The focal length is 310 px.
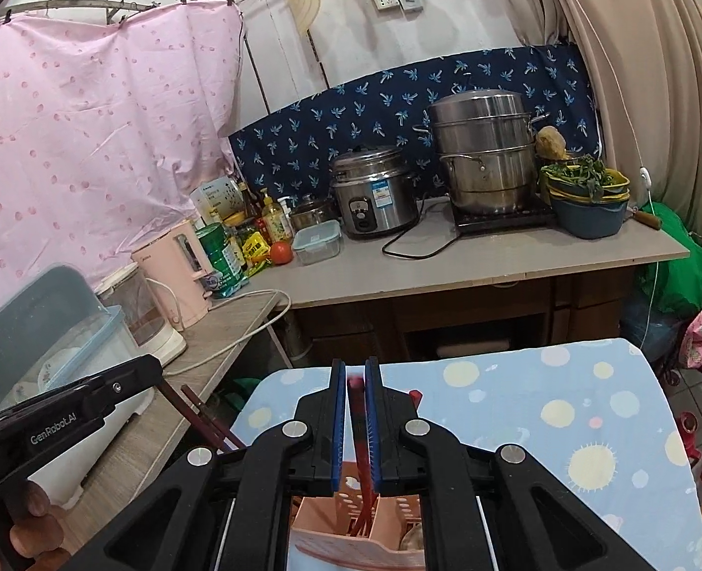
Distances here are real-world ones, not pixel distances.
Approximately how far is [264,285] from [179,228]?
302 mm

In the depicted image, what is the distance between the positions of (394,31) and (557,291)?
1.083m

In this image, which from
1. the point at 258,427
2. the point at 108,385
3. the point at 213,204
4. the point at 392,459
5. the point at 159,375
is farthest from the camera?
the point at 213,204

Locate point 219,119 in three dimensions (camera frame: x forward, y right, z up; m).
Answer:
(1.034, -0.534, 0.675)

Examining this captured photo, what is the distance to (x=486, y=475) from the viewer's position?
62mm

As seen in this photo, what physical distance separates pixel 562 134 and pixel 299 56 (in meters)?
1.049

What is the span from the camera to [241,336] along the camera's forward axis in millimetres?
594

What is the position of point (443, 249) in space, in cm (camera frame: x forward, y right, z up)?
(73.2, 22.7, 8.9)

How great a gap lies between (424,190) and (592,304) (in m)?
0.738

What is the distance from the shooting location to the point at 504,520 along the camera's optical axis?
48 millimetres

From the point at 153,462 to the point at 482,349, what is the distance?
3.575 feet

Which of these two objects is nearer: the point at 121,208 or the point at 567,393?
the point at 567,393

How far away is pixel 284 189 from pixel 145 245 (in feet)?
2.401

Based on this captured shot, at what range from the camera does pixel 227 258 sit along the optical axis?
85.5 centimetres

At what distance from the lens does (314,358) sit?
97.6cm

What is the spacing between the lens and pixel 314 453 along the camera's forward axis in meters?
0.071

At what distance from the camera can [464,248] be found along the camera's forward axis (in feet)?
2.345

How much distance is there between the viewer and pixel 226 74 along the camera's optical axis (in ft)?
3.228

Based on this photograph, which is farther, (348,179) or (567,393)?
(348,179)

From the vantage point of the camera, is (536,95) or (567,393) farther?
(536,95)

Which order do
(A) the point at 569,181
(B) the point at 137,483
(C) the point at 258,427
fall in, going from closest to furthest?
(B) the point at 137,483 < (C) the point at 258,427 < (A) the point at 569,181

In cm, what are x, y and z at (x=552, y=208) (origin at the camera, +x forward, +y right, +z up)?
(66.0, 52.6, 20.5)

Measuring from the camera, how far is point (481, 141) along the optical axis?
25.13 inches
